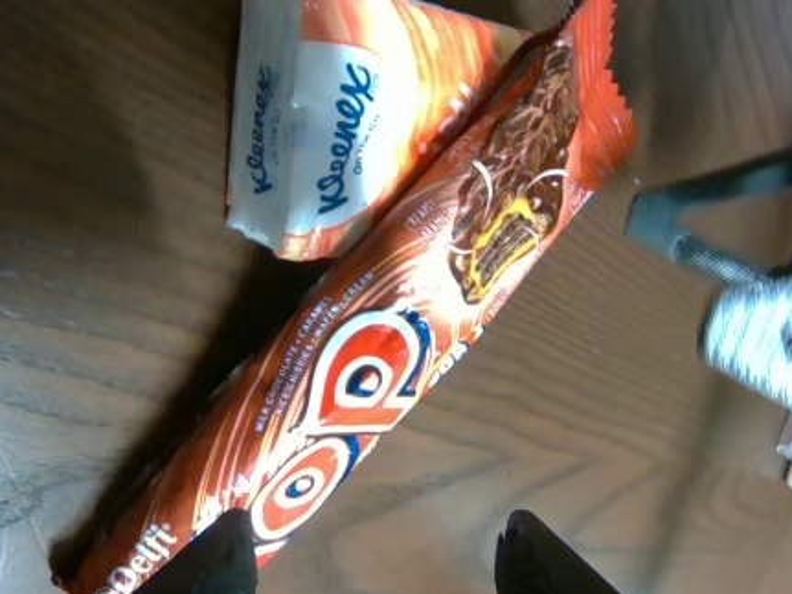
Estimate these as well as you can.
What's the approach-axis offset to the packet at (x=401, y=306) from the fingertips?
Approx. 50 mm.
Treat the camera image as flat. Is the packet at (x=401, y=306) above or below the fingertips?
Above.
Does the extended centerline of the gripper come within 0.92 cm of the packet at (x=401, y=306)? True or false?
False.
